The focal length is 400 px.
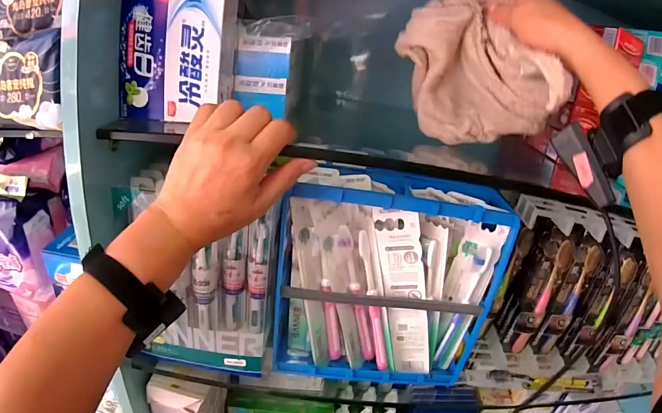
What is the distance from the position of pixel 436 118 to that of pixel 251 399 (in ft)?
1.774

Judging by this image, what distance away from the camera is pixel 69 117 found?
10.68 inches

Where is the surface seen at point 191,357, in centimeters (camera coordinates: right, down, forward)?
(-16.4, 17.8, 43.0)

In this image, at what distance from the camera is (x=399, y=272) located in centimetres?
40.8

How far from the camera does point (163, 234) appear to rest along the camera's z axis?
27.0 cm

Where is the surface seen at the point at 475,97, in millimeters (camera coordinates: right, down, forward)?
(149, -113, 384)

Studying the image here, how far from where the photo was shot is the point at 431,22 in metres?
0.344

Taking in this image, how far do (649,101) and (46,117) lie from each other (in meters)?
0.481

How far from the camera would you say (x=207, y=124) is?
0.285m

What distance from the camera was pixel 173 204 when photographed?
0.937ft

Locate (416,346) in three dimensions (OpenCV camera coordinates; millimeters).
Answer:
(104, 166, 451)

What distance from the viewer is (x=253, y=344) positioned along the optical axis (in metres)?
0.414

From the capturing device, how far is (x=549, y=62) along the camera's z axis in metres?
0.263

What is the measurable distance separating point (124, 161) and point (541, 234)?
491 mm

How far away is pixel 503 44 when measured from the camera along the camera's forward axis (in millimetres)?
315

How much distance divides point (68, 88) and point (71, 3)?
0.071 meters

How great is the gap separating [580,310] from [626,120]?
0.362m
